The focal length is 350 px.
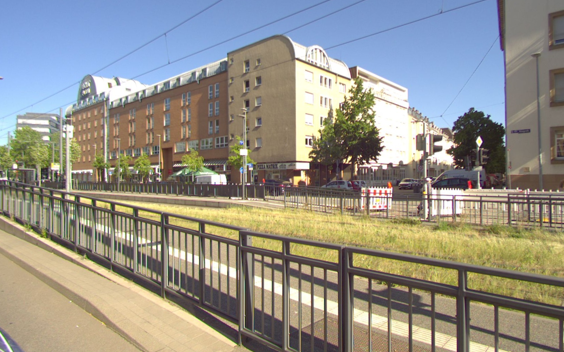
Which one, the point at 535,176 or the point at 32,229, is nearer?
the point at 32,229

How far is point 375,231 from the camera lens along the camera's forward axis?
9.95 meters

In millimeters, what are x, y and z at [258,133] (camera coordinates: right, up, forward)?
(-3189, 5623, 47200)

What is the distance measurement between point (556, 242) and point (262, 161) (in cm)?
3990

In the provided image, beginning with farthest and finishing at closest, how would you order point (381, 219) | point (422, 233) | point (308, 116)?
point (308, 116), point (381, 219), point (422, 233)

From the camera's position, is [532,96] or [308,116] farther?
[308,116]

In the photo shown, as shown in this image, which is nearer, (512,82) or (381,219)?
(381,219)

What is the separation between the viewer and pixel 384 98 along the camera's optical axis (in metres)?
62.7

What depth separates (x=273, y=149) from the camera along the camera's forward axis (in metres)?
45.3

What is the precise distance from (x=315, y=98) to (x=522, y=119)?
27972 millimetres

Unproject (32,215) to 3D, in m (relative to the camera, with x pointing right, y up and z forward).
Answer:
(-5.41, -0.83, 7.66)

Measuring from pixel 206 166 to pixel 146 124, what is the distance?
22.3m

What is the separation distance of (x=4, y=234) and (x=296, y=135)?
35.8 meters

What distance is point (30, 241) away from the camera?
7.18m

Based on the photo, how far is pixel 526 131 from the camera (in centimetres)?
2036

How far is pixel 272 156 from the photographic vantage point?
45384mm

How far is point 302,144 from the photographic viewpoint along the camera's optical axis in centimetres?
4380

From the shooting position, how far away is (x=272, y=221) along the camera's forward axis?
12352 millimetres

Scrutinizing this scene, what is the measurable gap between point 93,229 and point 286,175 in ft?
125

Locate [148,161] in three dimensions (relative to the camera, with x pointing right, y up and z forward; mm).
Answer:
(-26044, 2871, 68731)

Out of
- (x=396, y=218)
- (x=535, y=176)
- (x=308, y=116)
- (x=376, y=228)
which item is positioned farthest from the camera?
(x=308, y=116)

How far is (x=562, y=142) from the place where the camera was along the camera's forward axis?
23054mm

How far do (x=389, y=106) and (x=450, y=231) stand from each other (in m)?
58.8
